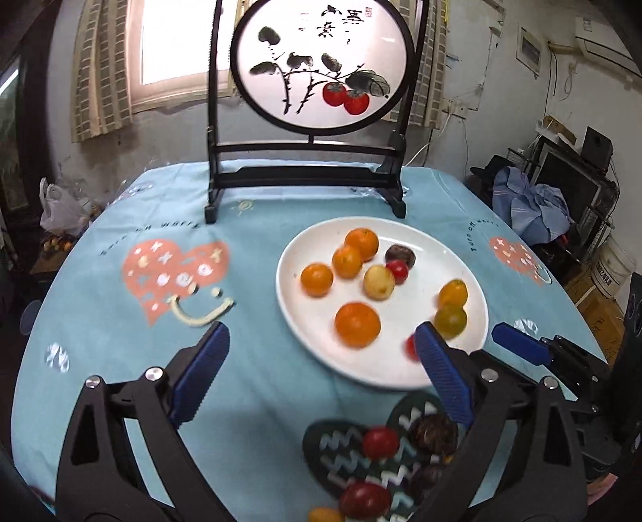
At what distance from the camera does the orange at [347, 261] appear? (Unit: m) Roughly is fine.
Answer: 0.29m or so.
Which is at a greater distance from the camera, the blue tablecloth at [120, 329] or the surface at [265, 461]?
Answer: The blue tablecloth at [120, 329], I'd say.
Give the pixel coordinates of the white plate.
Answer: [405, 374]
Quick one: depth of the surface at [247, 131]? (Unit: m) Roughly is fine.
Answer: I'd say 0.90m.
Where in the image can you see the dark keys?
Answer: I don't see the dark keys anywhere in the frame.
